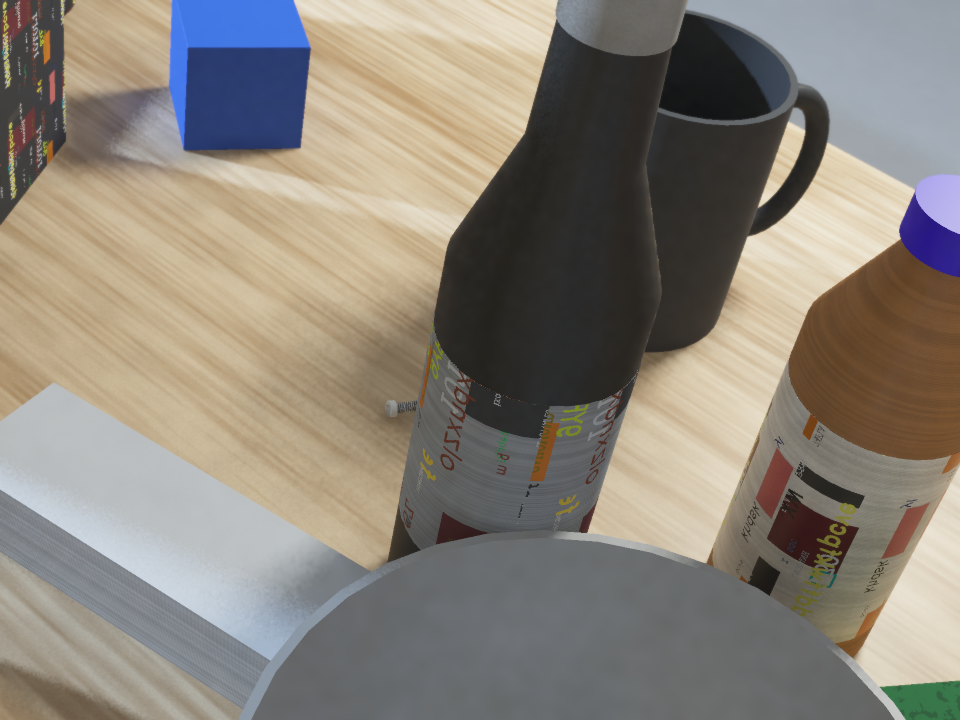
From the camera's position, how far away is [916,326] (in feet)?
1.360

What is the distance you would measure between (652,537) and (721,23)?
0.684 ft

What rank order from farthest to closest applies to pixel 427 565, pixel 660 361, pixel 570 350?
pixel 660 361 > pixel 427 565 > pixel 570 350

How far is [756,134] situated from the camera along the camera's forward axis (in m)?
0.545

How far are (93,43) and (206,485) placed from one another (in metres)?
0.318

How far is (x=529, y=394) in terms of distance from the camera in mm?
400

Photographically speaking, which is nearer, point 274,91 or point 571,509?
point 571,509

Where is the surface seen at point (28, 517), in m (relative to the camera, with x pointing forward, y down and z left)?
(0.459, 0.048, 0.138)

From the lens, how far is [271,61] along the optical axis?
639 millimetres

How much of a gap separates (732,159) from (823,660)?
0.202 metres

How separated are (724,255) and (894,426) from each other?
0.573ft

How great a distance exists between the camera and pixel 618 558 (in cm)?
43.9

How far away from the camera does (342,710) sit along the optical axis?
1.361 ft

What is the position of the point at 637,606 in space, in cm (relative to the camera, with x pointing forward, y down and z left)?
(44.5, 7.3, -4.7)

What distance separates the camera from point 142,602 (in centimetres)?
45.0

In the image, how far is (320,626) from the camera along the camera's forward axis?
1.313 feet

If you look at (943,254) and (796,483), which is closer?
(943,254)

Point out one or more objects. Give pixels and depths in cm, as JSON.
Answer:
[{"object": "block", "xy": [238, 73], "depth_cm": 63.9}]
